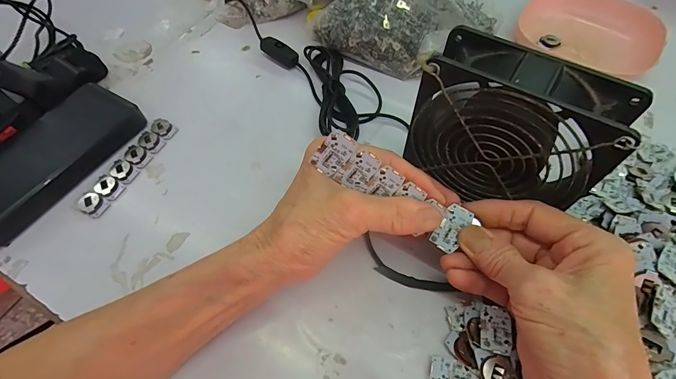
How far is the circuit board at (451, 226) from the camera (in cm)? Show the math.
Edge pixels: (468, 210), (436, 247)
True span ≈ 3.1 cm
Apparent span = √((468 - 436)² + (247 - 210)²) = 49 px
Focal length ≈ 350 px
Distance from the camera = focal length · true span / apparent span = 350 · 3.1 / 49 = 22.1 cm
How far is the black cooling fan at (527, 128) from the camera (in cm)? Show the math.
Edge pixels: (421, 78), (635, 149)
True span ≈ 15.7 cm
Apparent span = √((635 - 421)² + (149 - 78)²) = 225 px
Distance from the camera = focal length · true span / apparent span = 350 · 15.7 / 225 = 24.4 cm
